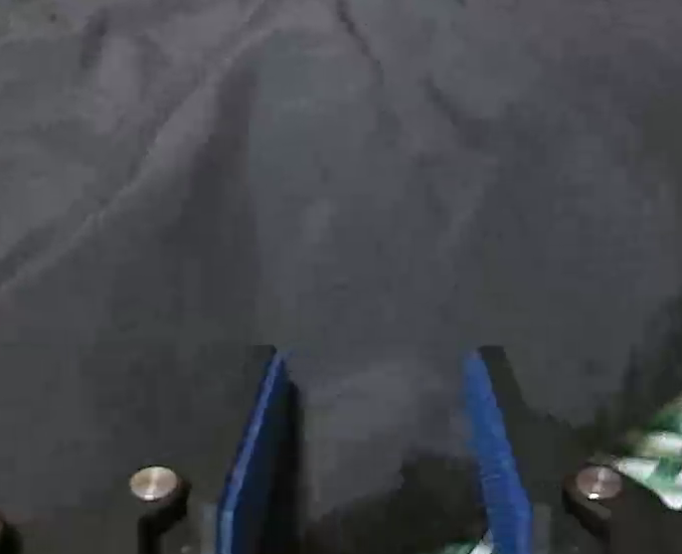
**How far from the camera would you say the dark garment near (306, 144) is in metres? Use a full sentence.**
The distance between the lens and the dark garment near (306, 144) is 0.175 metres.

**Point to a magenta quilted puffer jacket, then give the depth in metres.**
I'd need a view that shows the magenta quilted puffer jacket, and this one doesn't.

**Along the viewing direction, how far away is the surface at (635, 415) in metres? Use a full sentence.**
In camera coordinates, the surface at (635, 415) has a depth of 0.142 metres.

**Straight-line distance, the surface at (368, 235) to the surface at (580, 320) in metres? Use a full sentence.**
Measured in 3D, the distance from the surface at (368, 235) to the surface at (580, 320) is 0.058 metres.

